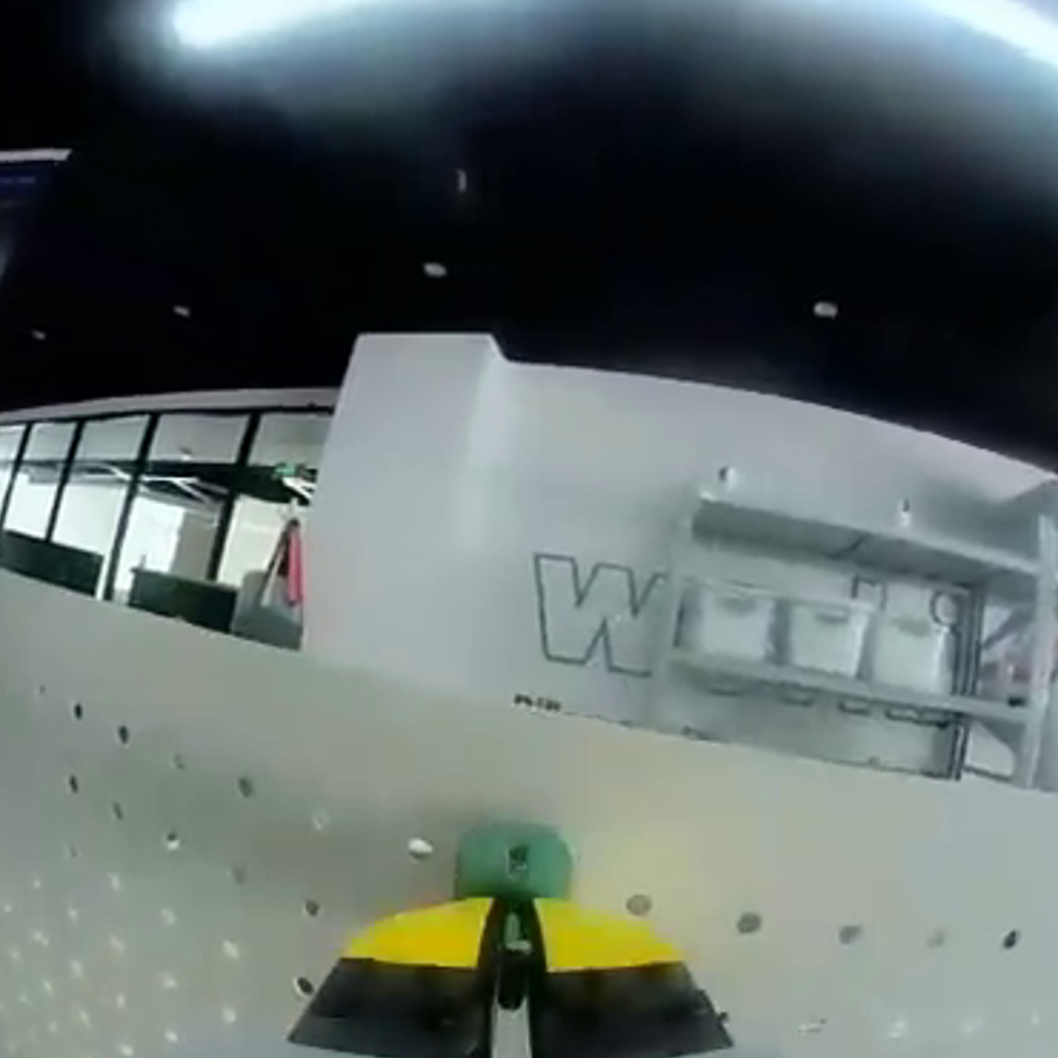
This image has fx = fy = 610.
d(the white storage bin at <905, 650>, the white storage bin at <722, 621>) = 69cm
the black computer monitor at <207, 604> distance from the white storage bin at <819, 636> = 275cm
